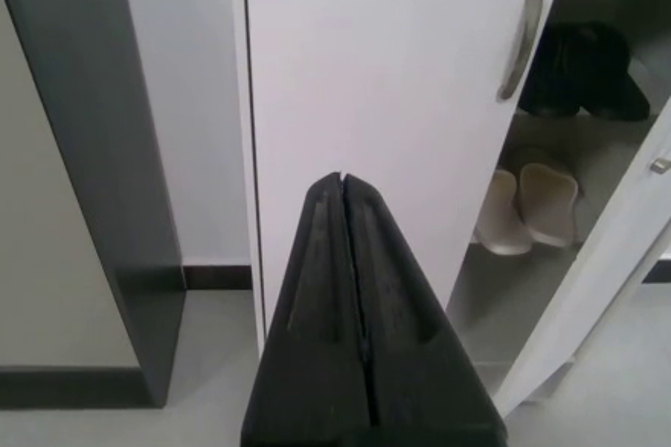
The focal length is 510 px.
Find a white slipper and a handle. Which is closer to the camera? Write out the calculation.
White slipper: at (545, 180), depth ≈ 75.3 cm
Handle: at (532, 0), depth ≈ 38.8 cm
Comparison: 38.8 < 75.3
Answer: handle
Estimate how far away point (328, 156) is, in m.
0.49
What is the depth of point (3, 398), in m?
0.87
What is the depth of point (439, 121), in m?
0.47
